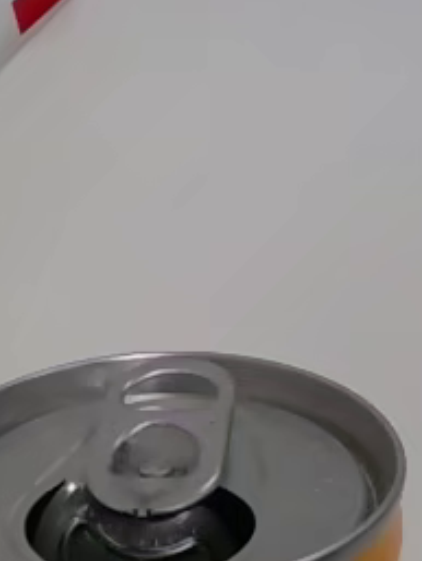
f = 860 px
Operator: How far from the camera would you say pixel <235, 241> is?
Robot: The camera is 356 mm from pixel <235, 241>.
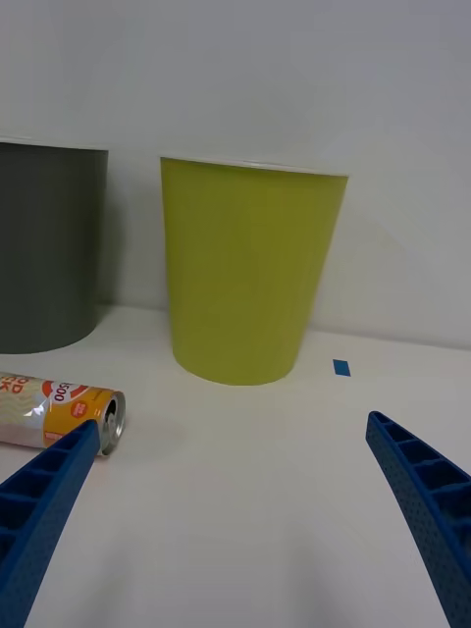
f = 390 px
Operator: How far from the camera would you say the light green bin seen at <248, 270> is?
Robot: The camera is 369 mm from the light green bin seen at <248, 270>.
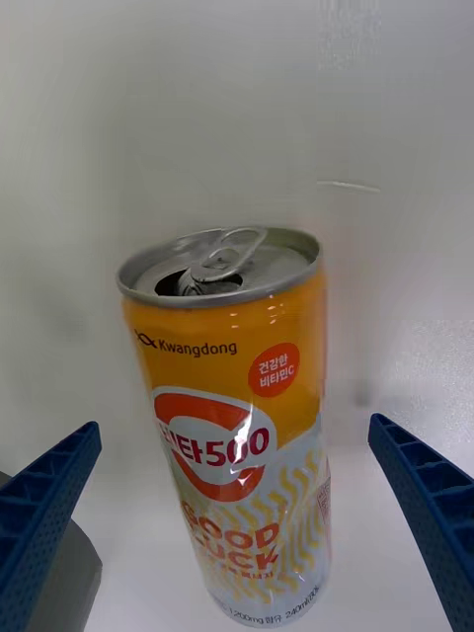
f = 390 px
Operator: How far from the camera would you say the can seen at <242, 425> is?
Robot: The camera is 90 mm from the can seen at <242, 425>.
